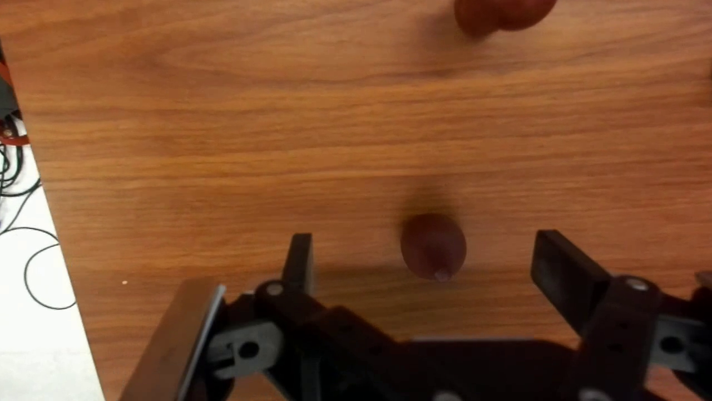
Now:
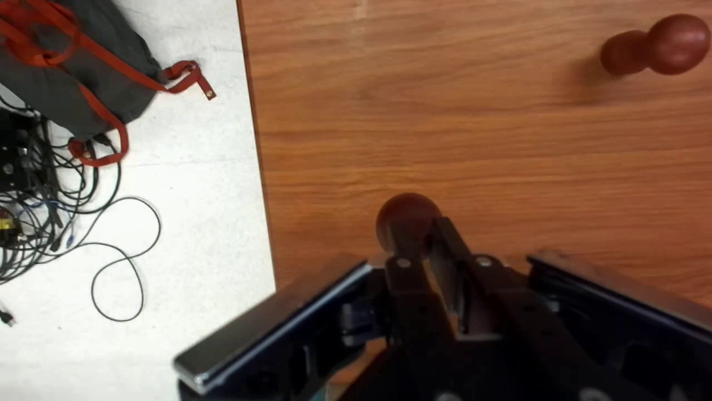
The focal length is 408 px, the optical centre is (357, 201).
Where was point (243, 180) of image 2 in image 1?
hidden
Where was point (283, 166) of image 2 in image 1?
[58, 156]
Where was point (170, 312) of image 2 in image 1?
hidden
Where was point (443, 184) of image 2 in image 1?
[267, 180]
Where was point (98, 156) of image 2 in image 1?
[20, 133]
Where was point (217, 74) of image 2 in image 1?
hidden
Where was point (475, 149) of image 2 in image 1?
[302, 134]
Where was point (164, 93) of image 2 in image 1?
hidden
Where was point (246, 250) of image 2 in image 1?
hidden
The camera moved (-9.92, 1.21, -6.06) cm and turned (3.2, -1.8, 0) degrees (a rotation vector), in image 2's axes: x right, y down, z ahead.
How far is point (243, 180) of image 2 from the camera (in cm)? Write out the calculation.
In image 1: hidden, so can't triangulate
Depth by eye ≈ 108.1 cm
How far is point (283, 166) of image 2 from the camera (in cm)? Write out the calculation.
In image 1: (58, 156)
Lens distortion: small
Without the rotation = (58, 156) rotated by (-3.2, 1.8, 0) degrees = (79, 180)
Parallax in x = 79 - 283 = -204 px
Pixels from centre = 79 - 357 = -278 px
Depth = (focal length × move right - pixels from centre × move ahead) / parallax = (408 × (-9.92) - (-278) × (-6.06)) / (-204) = (-4047.36 - 1684.68) / (-204) = -5732.04 / (-204) = 28.1 cm
